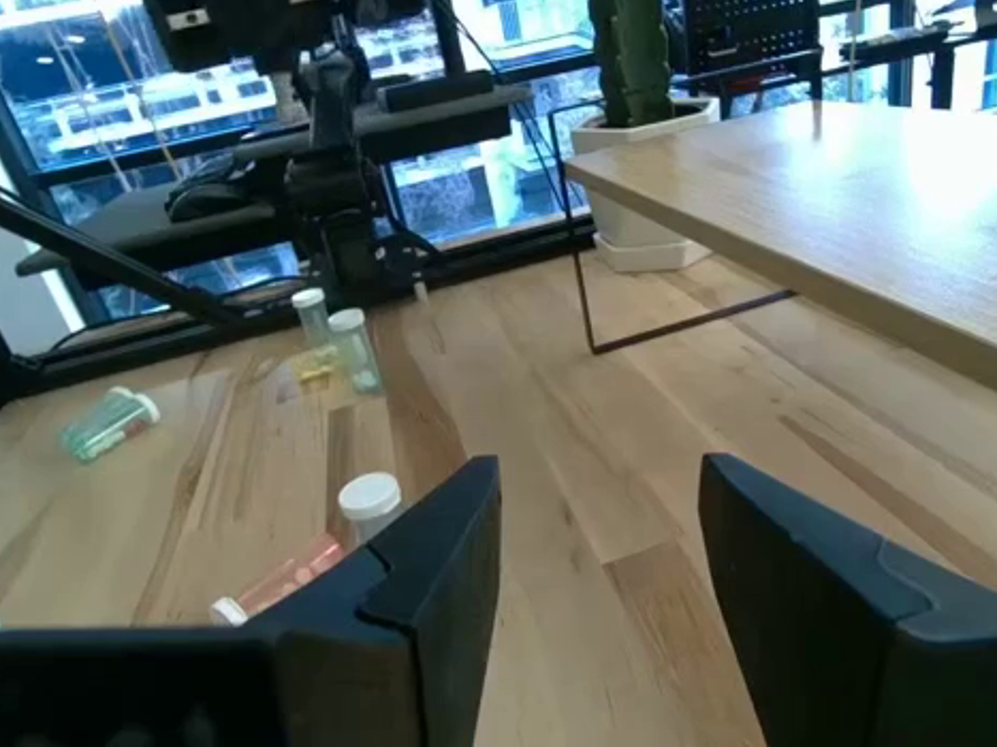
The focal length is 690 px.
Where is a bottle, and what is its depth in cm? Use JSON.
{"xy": [349, 321], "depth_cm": 52.8}
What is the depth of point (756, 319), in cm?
53.3
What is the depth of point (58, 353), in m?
0.711
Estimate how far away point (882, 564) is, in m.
0.070
